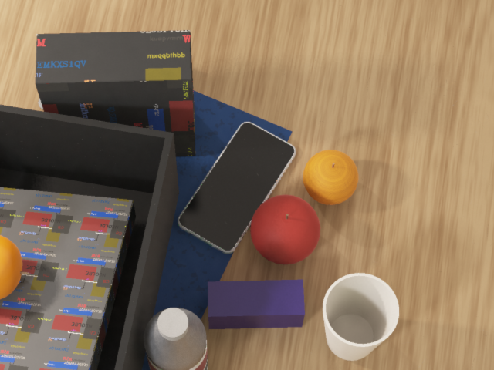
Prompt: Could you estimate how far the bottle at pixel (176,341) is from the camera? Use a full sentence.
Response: From where the picture was taken, the bottle at pixel (176,341) is about 118 centimetres away.

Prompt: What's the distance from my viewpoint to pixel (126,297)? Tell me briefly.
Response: Looking through the camera, pixel (126,297) is about 136 centimetres away.

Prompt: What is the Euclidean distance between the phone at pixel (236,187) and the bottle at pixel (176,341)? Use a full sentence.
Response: The 3D distance between the phone at pixel (236,187) and the bottle at pixel (176,341) comes to 29 centimetres.

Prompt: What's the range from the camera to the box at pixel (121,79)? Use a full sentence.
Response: The estimated depth of the box at pixel (121,79) from the camera is 125 centimetres.

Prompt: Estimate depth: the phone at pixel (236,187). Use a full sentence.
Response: The phone at pixel (236,187) is at a depth of 141 centimetres.

